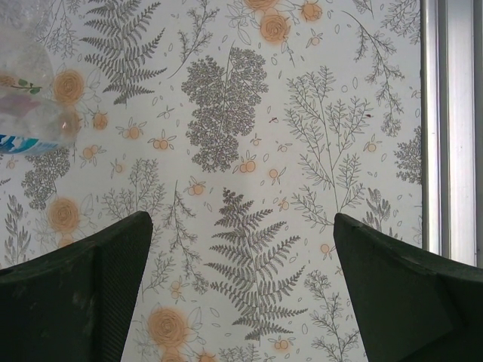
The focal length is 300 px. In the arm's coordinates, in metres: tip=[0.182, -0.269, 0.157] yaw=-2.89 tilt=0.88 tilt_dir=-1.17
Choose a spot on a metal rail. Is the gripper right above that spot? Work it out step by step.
Metal rail: pixel (445, 128)
Going straight down, the gripper lands at: (269, 199)
Gap right in the picture ≈ 0.163 m
Gap up in the picture ≈ 0.067 m
Picture right, in the arm's axes = (cos(yaw), sin(yaw)) = (cos(-2.89), sin(-2.89)) = (-0.969, -0.249)
Picture up, in the arm's axes = (-sin(yaw), cos(yaw)) = (0.249, -0.969)
Move = gap right × picture right + gap up × picture up = 0.163 × (-0.969, -0.249) + 0.067 × (0.249, -0.969) = (-0.141, -0.106) m
Target = tip + move = (0.182, -0.269) + (-0.141, -0.106) = (0.041, -0.375) m
Length of the move = √((-0.141)² + (-0.106)²) = 0.176 m
Lined up (within 0.02 m)? 0.176 ≥ 0.02, so no
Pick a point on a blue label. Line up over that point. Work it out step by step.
Blue label: pixel (18, 144)
Going straight down, the gripper lands at: (269, 199)
Gap right in the picture ≈ -0.241 m
Gap up in the picture ≈ 0.056 m
Picture right, in the arm's axes = (cos(yaw), sin(yaw)) = (cos(-2.89), sin(-2.89)) = (-0.969, -0.249)
Picture up, in the arm's axes = (-sin(yaw), cos(yaw)) = (0.249, -0.969)
Move = gap right × picture right + gap up × picture up = -0.241 × (-0.969, -0.249) + 0.056 × (0.249, -0.969) = (0.247, 0.006) m
Target = tip + move = (0.182, -0.269) + (0.247, 0.006) = (0.429, -0.263) m
Length of the move = √(0.247² + 0.006²) = 0.247 m
Lined up already (within 0.02 m)? 0.247 ≥ 0.02, so no
